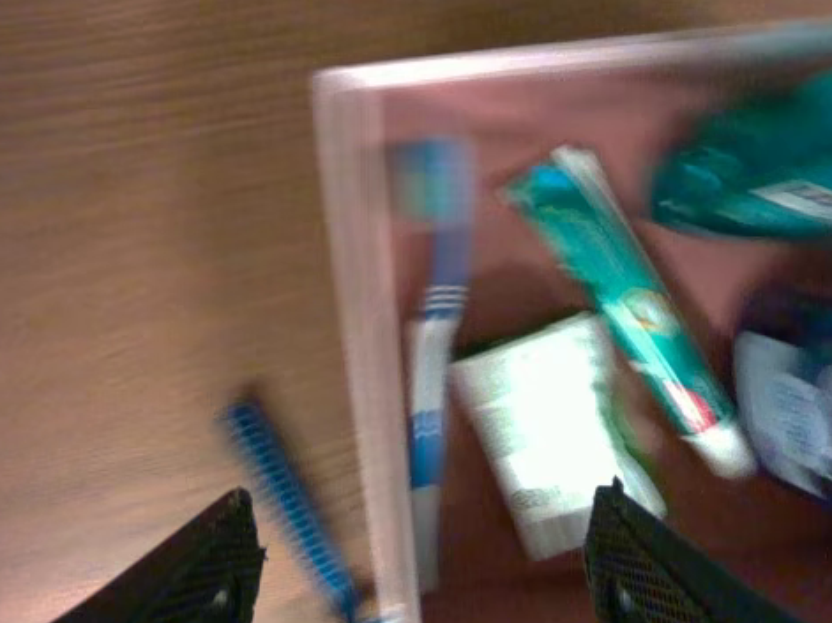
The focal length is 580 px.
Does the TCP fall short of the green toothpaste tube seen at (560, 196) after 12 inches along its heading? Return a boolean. False
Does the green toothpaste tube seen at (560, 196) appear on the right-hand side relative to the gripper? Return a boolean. True
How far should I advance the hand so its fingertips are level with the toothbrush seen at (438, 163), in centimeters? 16.4 centimeters
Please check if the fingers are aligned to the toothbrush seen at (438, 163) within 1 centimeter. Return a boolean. False
